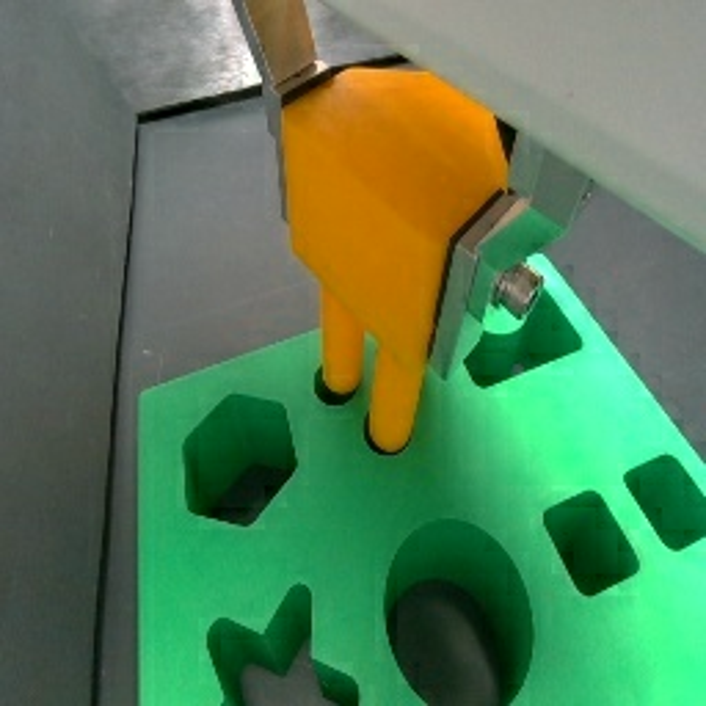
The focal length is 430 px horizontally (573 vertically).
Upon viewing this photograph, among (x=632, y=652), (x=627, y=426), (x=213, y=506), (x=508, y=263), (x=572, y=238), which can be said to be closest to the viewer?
(x=508, y=263)

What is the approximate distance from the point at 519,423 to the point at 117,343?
252 millimetres

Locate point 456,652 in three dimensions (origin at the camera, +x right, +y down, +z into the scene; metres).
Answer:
(0.050, 0.099, 0.190)

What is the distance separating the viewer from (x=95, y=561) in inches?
8.30

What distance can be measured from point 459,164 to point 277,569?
0.126m

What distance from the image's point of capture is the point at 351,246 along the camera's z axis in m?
0.141

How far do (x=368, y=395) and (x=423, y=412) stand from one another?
0.026 m

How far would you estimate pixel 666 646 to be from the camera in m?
0.146

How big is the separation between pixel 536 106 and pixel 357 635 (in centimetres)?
13.6

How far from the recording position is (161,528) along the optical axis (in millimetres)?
176

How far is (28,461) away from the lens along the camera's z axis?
20.9cm

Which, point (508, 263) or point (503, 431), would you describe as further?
point (503, 431)

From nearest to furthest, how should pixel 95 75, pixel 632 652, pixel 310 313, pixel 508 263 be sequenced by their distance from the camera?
pixel 508 263
pixel 632 652
pixel 310 313
pixel 95 75

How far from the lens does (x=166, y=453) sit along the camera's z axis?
0.194 meters

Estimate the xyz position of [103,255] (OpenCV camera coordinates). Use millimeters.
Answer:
(-178, -56, 316)

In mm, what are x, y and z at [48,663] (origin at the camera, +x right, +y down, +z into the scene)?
(-123, 95, 177)

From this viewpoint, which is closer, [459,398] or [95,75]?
[459,398]

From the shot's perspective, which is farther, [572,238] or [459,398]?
[572,238]

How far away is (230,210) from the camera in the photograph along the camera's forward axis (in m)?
0.373

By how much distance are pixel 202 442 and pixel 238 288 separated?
13.4 centimetres

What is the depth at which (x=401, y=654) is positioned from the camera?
19.1cm

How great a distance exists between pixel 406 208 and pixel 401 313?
0.027 meters

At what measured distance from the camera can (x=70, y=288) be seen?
27.8 centimetres
